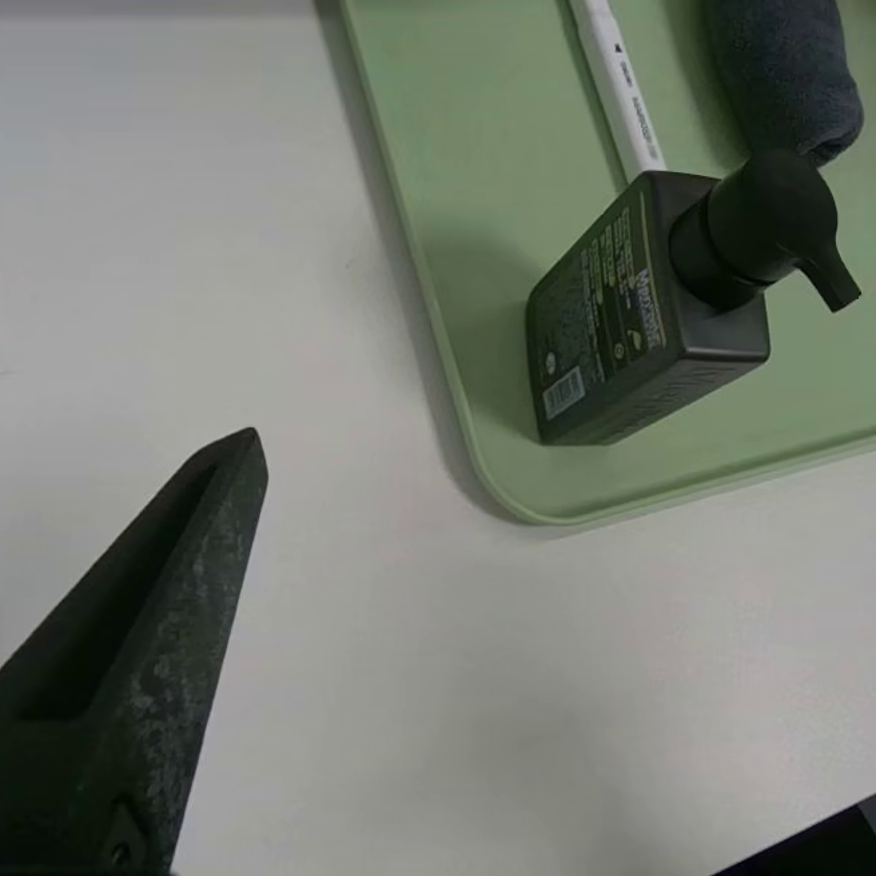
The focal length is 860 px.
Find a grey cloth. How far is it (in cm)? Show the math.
Position in the image: (775, 38)
Edges: (725, 91), (846, 63)
Size in pixels = sqrt((846 - 725)^2 + (91 - 63)^2) = 124 px
True size: about 5.3 cm
Depth = focal length * true size / size in pixels = 860 * 5.3 / 124 = 36.8 cm
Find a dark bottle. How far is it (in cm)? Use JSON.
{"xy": [644, 302], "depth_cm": 25.7}
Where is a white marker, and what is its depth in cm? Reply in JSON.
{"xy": [614, 111], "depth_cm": 37.2}
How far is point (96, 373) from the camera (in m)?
0.285
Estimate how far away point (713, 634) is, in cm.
34.7
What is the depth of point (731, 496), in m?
0.365
